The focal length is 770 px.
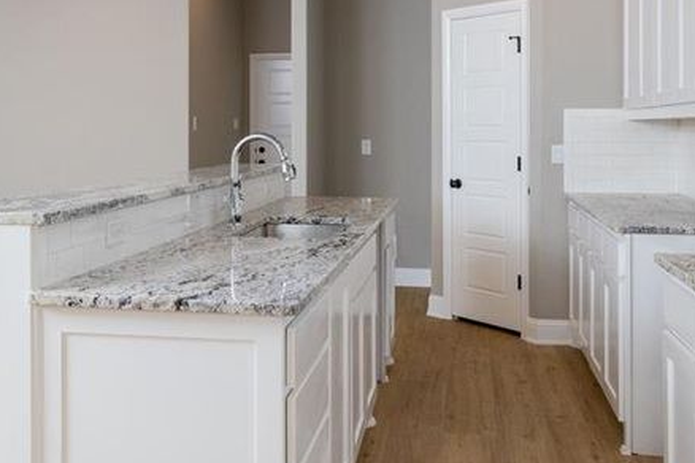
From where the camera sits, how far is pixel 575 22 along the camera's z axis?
4.69 metres

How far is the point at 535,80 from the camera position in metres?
4.74

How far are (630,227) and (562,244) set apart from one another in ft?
5.57

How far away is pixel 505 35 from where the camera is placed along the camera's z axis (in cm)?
485

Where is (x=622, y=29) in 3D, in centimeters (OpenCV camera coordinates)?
(163, -121, 459)

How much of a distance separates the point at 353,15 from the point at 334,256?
169 inches

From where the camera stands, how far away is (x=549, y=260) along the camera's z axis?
4.89 metres

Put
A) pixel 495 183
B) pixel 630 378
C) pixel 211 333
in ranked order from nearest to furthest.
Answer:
1. pixel 211 333
2. pixel 630 378
3. pixel 495 183

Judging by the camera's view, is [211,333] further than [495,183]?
No

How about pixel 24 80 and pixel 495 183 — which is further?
pixel 24 80

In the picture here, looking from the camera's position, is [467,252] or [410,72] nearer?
[467,252]

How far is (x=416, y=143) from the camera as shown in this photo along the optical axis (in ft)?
20.9

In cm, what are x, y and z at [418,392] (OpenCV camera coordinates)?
(34, 79, 400)

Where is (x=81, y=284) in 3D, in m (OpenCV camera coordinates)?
(-0.67, 0.13, 1.92)

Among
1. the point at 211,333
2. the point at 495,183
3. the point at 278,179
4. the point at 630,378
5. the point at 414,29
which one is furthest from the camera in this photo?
the point at 414,29

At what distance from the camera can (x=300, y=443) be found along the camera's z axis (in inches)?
77.1

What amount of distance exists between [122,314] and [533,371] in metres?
2.98

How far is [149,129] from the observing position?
6512 millimetres

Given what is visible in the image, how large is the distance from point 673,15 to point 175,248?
242 cm

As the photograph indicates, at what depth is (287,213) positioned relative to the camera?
3.58m

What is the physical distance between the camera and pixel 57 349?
1890mm

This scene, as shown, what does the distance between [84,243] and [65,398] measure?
405mm

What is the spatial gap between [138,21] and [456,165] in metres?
3.09
